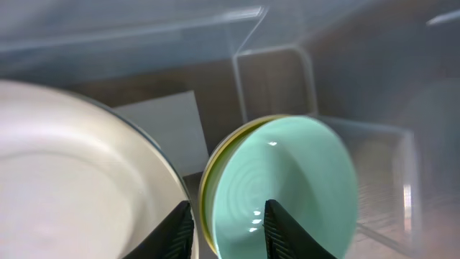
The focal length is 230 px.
(1) I need the distance from the fingertips to the teal bowl at (290,165). Report lengths in inches. Answer in a sentence.
Solution: The straight-line distance between the gripper tips and the teal bowl at (290,165) is 4.7 in.
(2) How far are the gripper fingertips from the yellow bowl at (221,155) (inches)? Answer in a sentence.
Solution: The yellow bowl at (221,155) is located 2.7 in from the end effector's fingertips.
